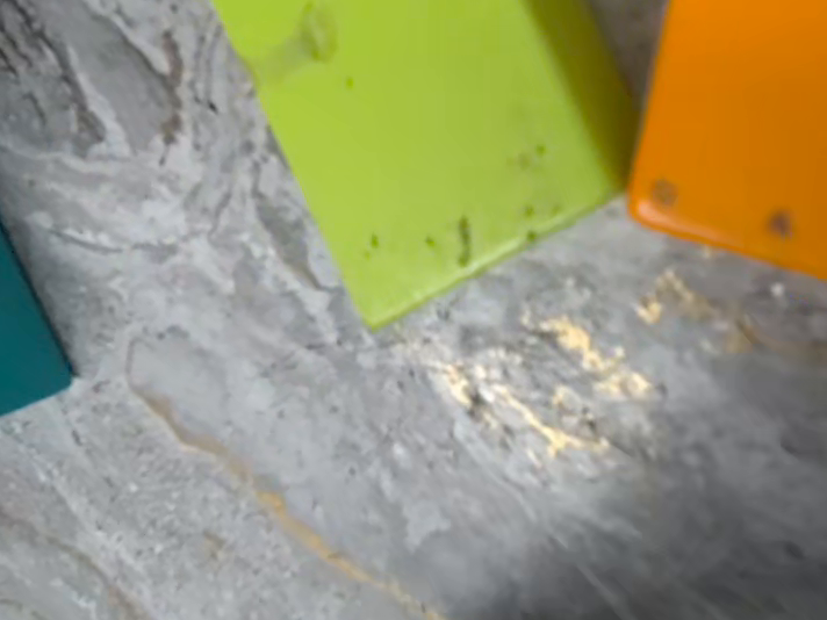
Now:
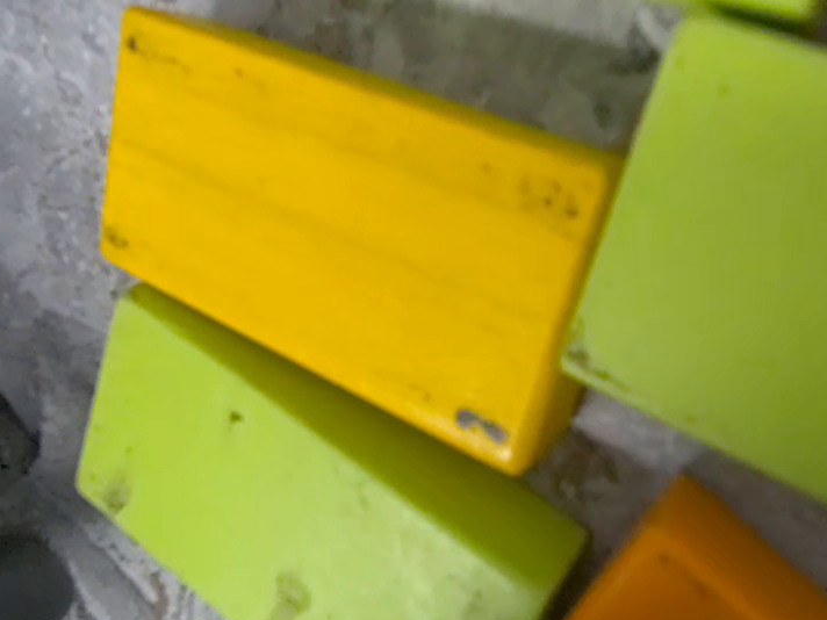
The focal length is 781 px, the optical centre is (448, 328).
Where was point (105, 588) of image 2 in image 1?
[108, 71]
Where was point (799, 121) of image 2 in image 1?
out of view
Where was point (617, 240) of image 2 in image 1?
out of view
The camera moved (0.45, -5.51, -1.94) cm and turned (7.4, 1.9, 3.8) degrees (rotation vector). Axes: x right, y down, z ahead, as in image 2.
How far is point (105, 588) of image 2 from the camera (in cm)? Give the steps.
Same point in image 1: (108, 71)
Lens distortion: small, but non-square pixels can throw off triangulation
Estimated depth ≈ 12.8 cm
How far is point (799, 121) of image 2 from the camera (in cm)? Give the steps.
Same point in image 1: out of view, so can't triangulate
Estimated depth ≈ 5.9 cm
